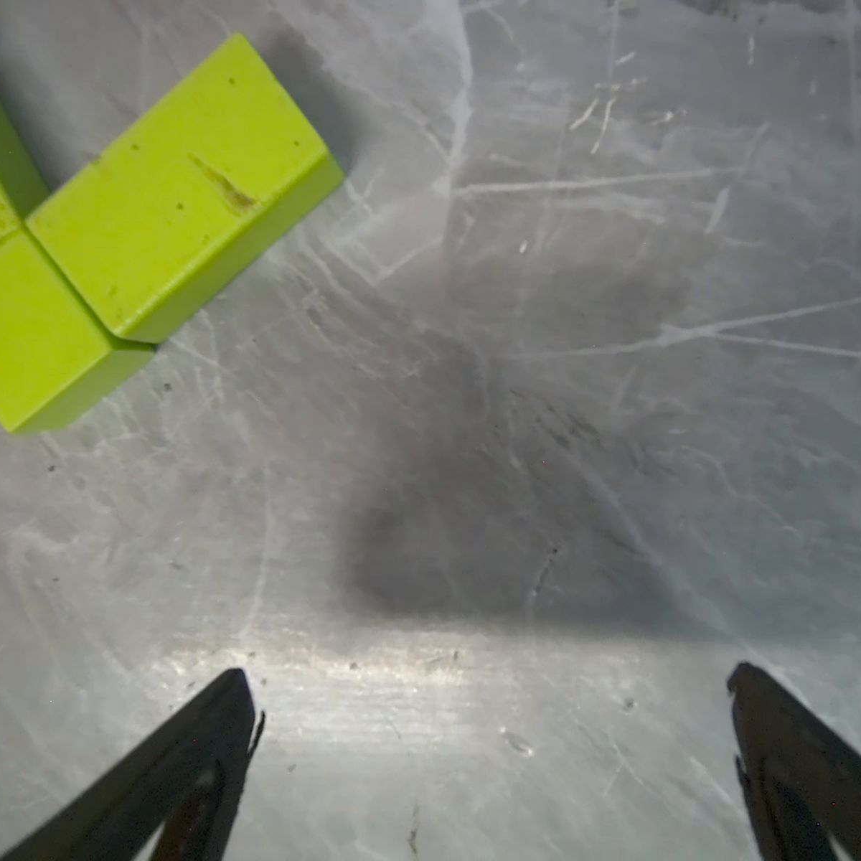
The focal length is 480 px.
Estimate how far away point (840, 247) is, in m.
0.12
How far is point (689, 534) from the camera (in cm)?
12.6
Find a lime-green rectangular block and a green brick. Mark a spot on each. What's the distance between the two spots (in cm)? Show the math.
Lime-green rectangular block: at (218, 168), depth ≈ 10.5 cm
Green brick: at (36, 354), depth ≈ 10.7 cm
Offset across the image ≈ 5.6 cm
Depth offset = 10.7 - 10.5 = 0.2 cm
Straight-line distance = sqrt(offset across the image^2 + depth offset^2) = sqrt(5.6^2 + 0.2^2) = 5.6 cm
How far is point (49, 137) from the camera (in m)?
0.12
